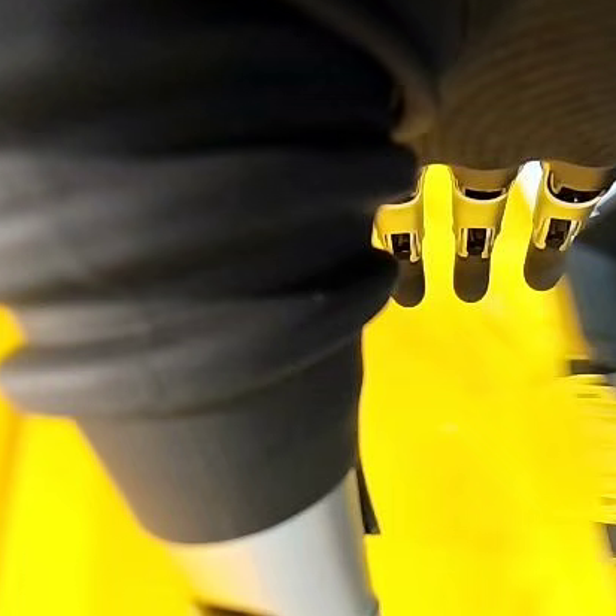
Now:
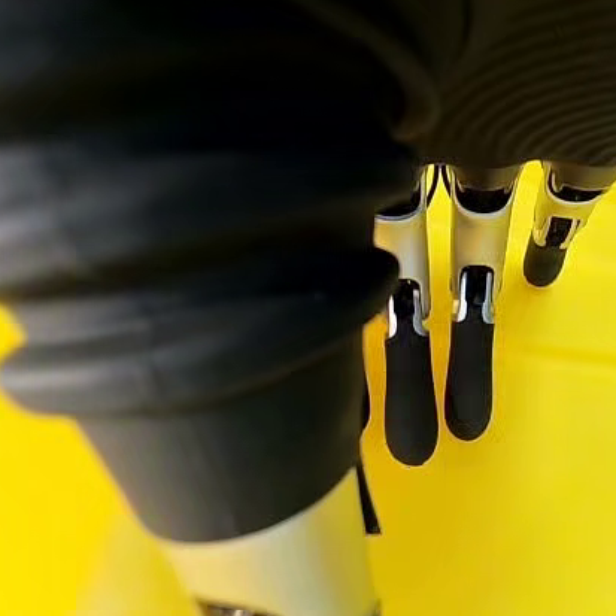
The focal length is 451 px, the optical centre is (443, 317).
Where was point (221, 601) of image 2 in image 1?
on the gripper
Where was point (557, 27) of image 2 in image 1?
on the gripper
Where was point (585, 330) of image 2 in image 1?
hidden
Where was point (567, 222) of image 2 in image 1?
on the gripper
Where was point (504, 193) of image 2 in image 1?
on the gripper
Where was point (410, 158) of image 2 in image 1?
on the gripper
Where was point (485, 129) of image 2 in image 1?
on the gripper
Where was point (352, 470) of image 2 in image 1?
on the gripper
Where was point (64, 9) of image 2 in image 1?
on the gripper
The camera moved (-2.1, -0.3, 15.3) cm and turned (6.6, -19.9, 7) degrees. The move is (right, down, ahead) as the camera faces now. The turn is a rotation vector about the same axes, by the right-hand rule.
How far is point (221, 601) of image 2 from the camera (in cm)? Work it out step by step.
Same point in image 1: it moves with the camera, so can't triangulate
Depth by eye ≈ 6.3 cm
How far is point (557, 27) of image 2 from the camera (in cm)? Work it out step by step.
Same point in image 1: it moves with the camera, so can't triangulate
Depth by eye ≈ 5.7 cm
